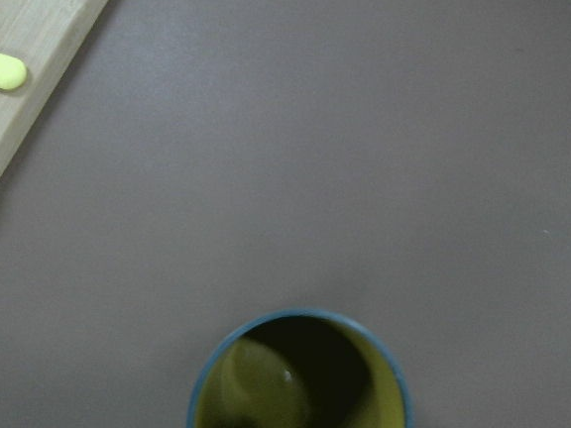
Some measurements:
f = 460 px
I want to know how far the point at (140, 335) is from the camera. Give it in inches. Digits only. 11.2
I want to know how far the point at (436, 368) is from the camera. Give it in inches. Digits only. 10.1
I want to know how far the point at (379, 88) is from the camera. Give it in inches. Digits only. 11.4
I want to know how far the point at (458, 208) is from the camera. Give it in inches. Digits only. 10.6
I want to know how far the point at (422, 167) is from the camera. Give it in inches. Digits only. 10.9
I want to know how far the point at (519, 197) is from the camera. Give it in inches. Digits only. 10.5
